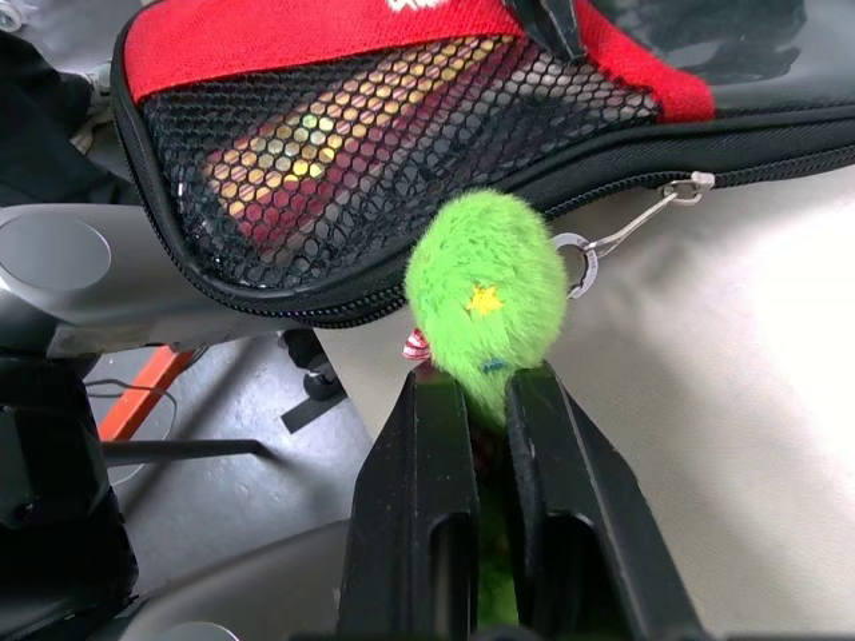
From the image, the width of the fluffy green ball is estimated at 27 mm.
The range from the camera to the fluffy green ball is 82 mm.
